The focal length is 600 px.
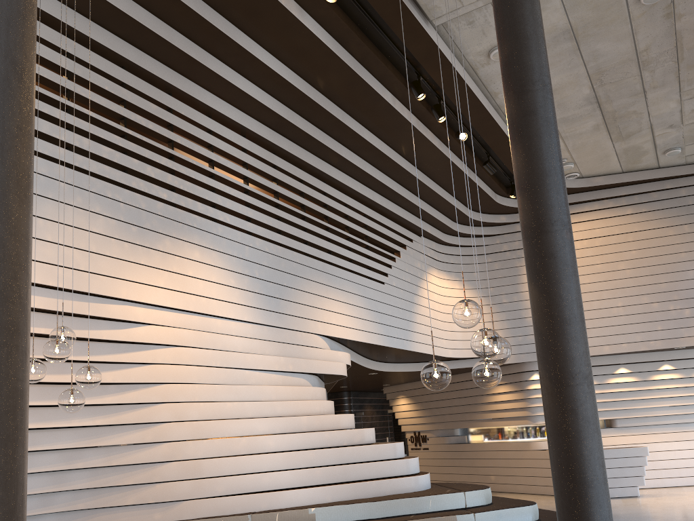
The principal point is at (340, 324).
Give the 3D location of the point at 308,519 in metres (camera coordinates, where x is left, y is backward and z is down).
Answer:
(0.30, -5.67, 1.84)

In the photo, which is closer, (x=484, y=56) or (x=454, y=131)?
(x=484, y=56)

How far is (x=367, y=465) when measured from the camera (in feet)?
20.9

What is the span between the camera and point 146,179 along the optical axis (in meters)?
5.83

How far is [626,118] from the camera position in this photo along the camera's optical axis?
9449 mm

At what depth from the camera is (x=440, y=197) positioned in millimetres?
10705

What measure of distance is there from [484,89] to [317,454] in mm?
5570

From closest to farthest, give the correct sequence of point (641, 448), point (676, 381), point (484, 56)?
point (484, 56) → point (641, 448) → point (676, 381)

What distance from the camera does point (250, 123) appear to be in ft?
23.5

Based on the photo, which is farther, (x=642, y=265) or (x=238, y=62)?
(x=642, y=265)

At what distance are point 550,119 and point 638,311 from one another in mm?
8104

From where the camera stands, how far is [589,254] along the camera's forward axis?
11944mm

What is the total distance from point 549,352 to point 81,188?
4041 millimetres

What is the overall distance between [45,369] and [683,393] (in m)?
12.1

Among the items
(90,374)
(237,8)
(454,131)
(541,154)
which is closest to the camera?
(90,374)

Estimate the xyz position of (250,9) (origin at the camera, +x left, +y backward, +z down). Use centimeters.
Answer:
(89, -593, -312)

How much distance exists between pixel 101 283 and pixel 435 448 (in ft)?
37.8

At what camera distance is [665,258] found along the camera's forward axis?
37.7 feet

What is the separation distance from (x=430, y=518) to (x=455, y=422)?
8.94m

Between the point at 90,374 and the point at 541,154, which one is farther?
the point at 541,154

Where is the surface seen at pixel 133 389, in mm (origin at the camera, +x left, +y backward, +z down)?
(1871, -5423, 579)

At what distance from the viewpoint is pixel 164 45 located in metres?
5.81

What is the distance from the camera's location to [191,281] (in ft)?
19.8
